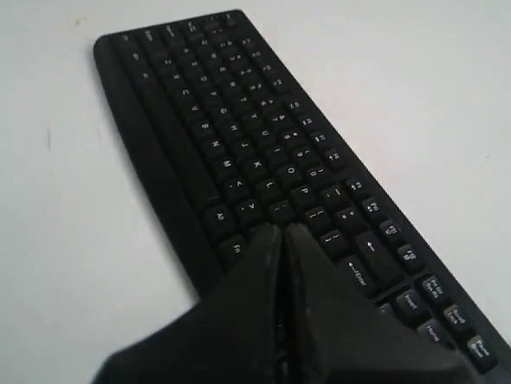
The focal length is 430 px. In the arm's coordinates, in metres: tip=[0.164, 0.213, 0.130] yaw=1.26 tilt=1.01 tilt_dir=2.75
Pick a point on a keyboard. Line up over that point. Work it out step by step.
Keyboard: at (236, 153)
Spot straight below the gripper: (239, 379)
Offset right in the picture ≈ -0.011 m
Offset up in the picture ≈ 0.137 m
Picture right, in the arm's axes = (cos(yaw), sin(yaw)) = (cos(1.26), sin(1.26)) = (0.306, 0.952)
Picture up, in the arm's axes = (-sin(yaw), cos(yaw)) = (-0.952, 0.306)
Move = offset right × picture right + offset up × picture up = -0.011 × (0.306, 0.952) + 0.137 × (-0.952, 0.306) = (-0.134, 0.031) m
New position = tip + move = (0.164, 0.213) + (-0.134, 0.031) = (0.030, 0.244) m
Distance to move = √((-0.134)² + 0.031²) = 0.138 m
Lined up to begin with (within 0.02 m)? 0.138 ≥ 0.02, so no
